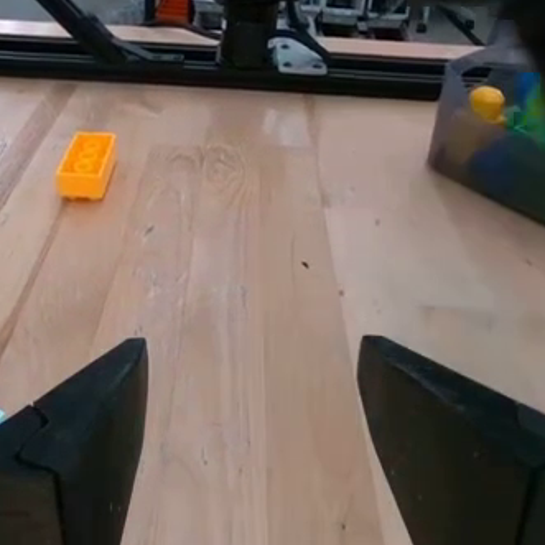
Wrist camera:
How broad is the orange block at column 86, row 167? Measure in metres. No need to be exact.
0.04m

